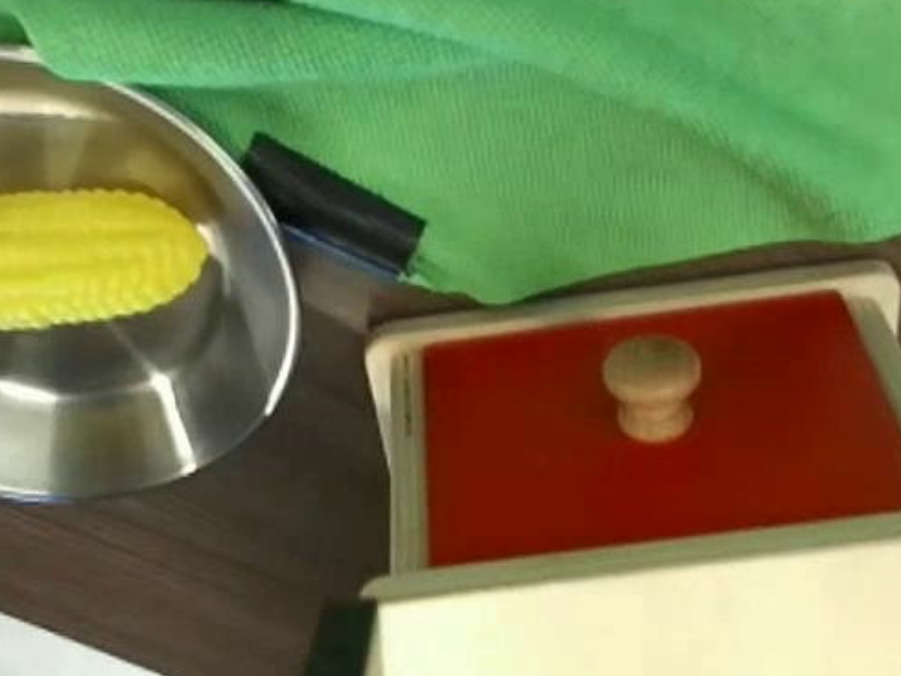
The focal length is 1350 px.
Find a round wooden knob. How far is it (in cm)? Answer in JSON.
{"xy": [655, 389], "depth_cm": 32.7}
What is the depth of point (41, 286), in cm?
33.2
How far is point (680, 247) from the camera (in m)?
0.367
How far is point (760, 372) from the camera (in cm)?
35.3
